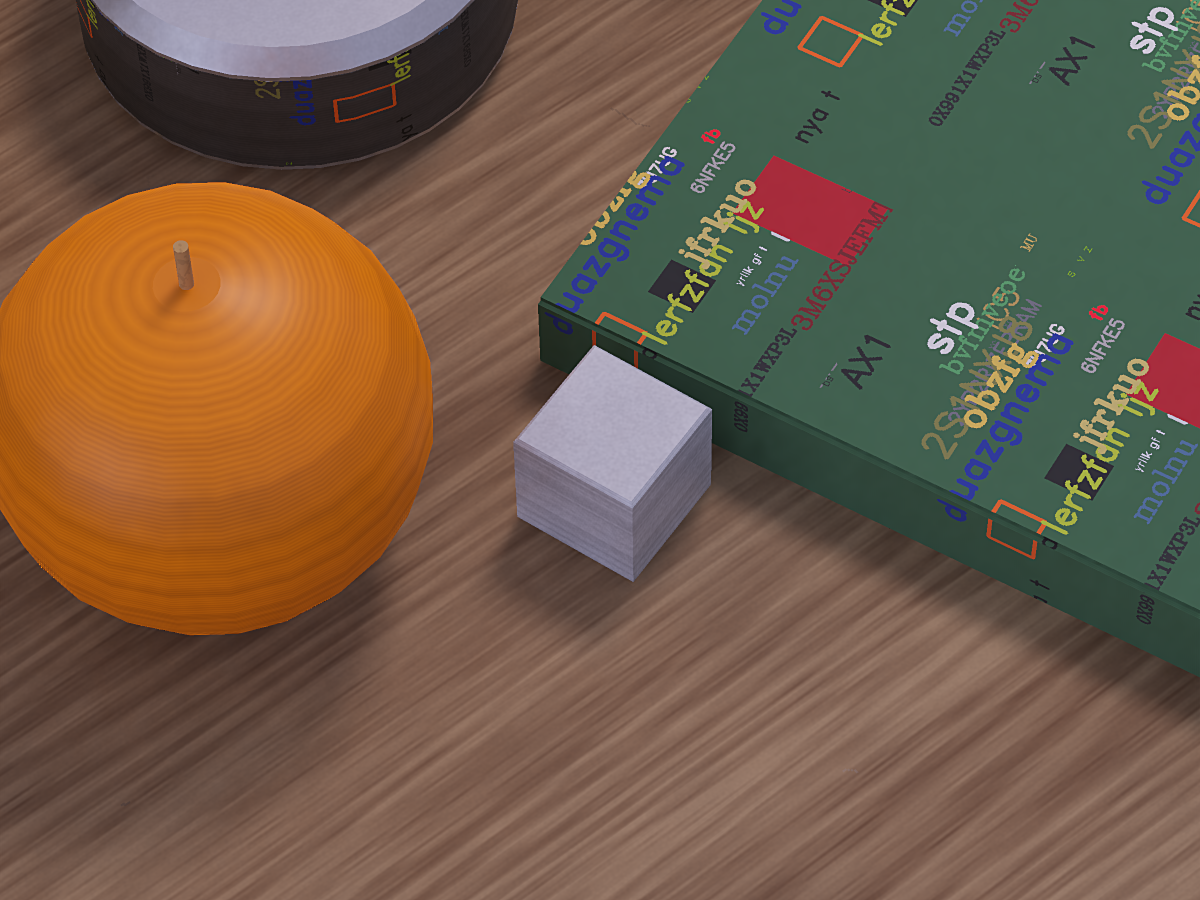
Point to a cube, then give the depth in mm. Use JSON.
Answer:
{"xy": [613, 462], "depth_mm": 713}

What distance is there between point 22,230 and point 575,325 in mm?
111

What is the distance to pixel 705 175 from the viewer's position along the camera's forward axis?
0.756 metres

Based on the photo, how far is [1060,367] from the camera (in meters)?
0.731

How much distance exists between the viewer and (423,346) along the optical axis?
70.5 centimetres

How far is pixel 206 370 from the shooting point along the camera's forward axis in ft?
2.198

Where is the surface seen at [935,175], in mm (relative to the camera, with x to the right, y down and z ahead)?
(61, -50, 755)

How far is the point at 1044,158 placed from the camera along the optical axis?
2.484 feet

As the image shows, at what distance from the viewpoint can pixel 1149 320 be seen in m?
0.736

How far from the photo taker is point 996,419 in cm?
72.5

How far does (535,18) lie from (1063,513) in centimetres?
15.9

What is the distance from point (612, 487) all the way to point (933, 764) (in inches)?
2.86

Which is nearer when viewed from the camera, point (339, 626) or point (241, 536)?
point (241, 536)

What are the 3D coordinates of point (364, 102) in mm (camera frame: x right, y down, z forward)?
(-44, -64, 764)

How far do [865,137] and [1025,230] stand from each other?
3.6 centimetres

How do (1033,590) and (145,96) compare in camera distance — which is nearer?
(1033,590)

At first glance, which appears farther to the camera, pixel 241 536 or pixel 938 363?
pixel 938 363

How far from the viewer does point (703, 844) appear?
69.9 cm
